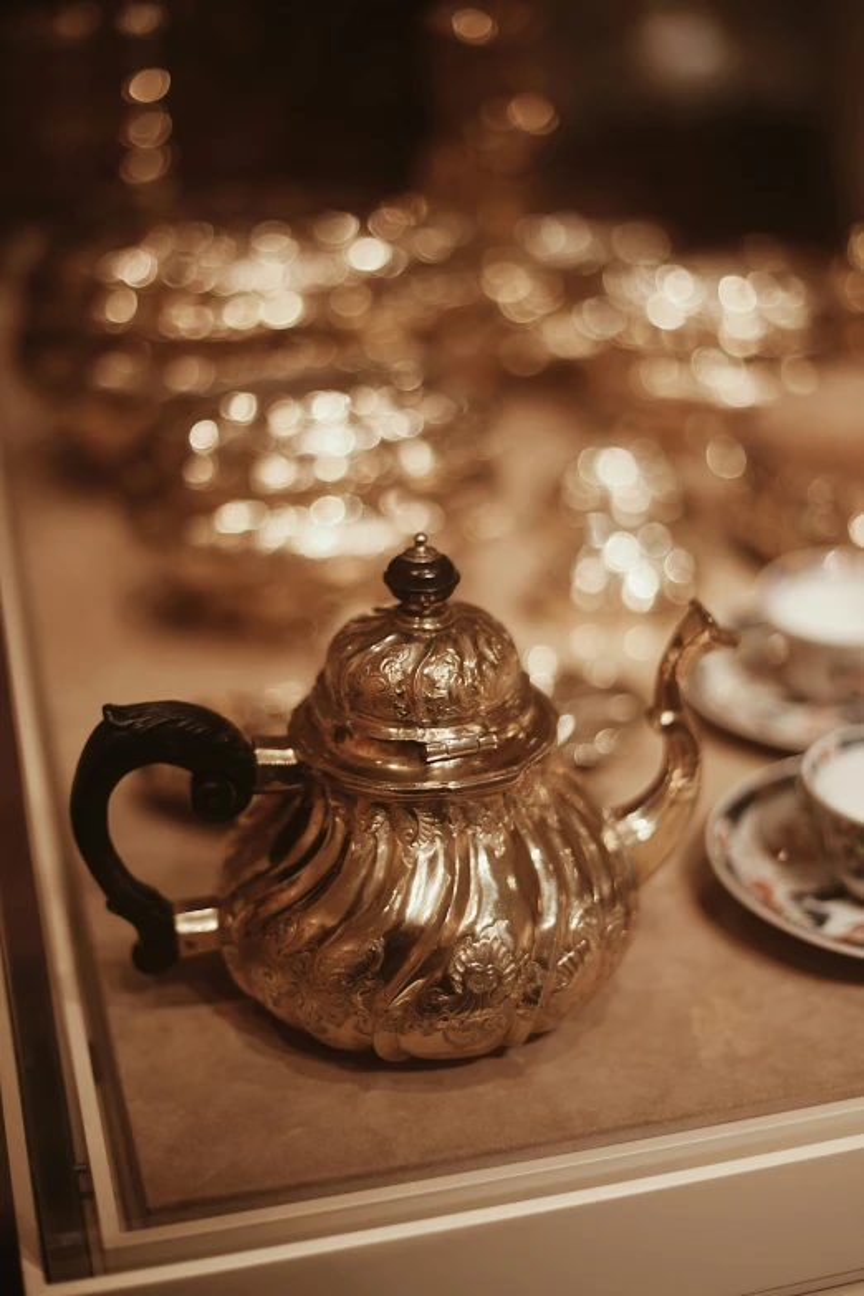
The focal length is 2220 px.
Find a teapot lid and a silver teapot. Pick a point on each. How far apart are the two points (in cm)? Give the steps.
Teapot lid: pixel (422, 691), depth: about 70.1 cm
Silver teapot: pixel (404, 833), depth: about 71.1 cm
Difference across the image: about 4.6 cm
Depth difference = 71.1 - 70.1 = 1.0 cm
Total distance = sqrt(difference across the image^2 + depth difference^2) = sqrt(4.6^2 + 1.0^2) = 4.7 cm
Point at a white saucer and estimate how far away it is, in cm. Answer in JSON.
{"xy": [762, 702], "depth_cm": 95.6}
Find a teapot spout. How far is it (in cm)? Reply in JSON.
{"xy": [681, 748], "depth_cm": 77.1}
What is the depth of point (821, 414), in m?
1.175
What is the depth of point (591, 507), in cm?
115.0
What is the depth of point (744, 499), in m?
1.163
